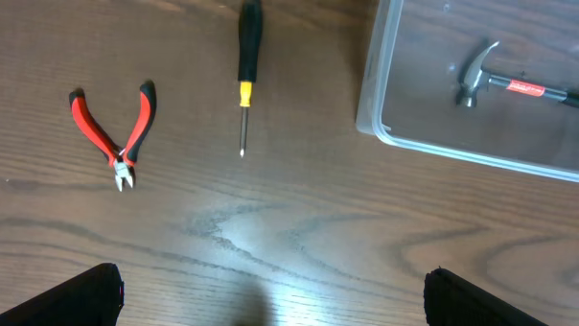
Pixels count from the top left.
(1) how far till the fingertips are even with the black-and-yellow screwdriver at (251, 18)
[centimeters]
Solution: 26.8 centimeters
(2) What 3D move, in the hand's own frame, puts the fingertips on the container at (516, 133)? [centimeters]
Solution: right: 25.2 centimeters, down: 3.3 centimeters, forward: 23.7 centimeters
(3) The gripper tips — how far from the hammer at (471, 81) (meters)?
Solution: 0.324 meters
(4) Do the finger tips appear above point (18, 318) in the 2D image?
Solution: yes
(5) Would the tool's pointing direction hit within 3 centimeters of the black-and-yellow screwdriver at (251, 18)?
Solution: no
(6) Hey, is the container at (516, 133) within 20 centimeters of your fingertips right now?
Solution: no
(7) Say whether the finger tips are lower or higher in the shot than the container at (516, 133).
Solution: lower
